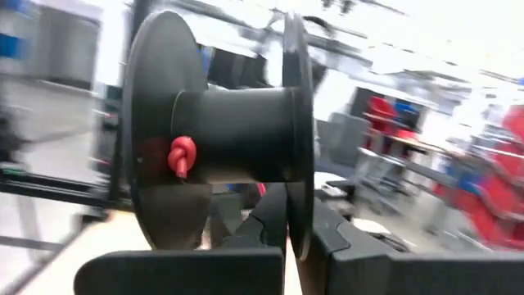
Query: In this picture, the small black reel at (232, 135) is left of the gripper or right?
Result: Horizontally, the small black reel at (232, 135) is offset from the gripper to the left.
